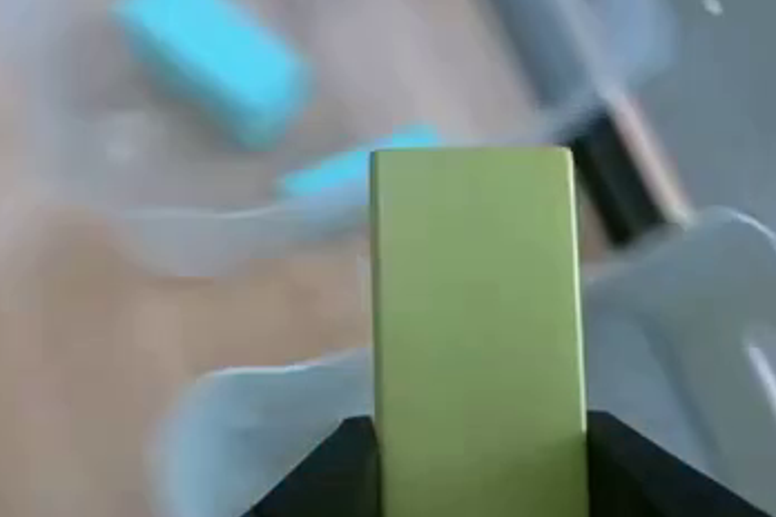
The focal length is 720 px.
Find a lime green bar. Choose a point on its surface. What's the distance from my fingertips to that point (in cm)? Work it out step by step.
Where the fingertips would meet: at (475, 446), depth ≈ 10.9 cm
Lime green bar: at (473, 206), depth ≈ 10.2 cm
Ahead = object depth - fingertip depth = 10.2 - 10.9 = -0.7 cm
Right of the fingertips ≈ -0.1 cm
Down from the fingertips ≈ -3.5 cm
Straight-line distance = √(ahead² + right² + down²) = √((-0.7)² + (-0.1)² + (-3.5)²) = 3.6 cm
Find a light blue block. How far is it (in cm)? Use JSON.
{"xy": [340, 168], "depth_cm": 25.6}
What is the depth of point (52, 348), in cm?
25.4
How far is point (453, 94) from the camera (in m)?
0.314
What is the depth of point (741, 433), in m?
0.265
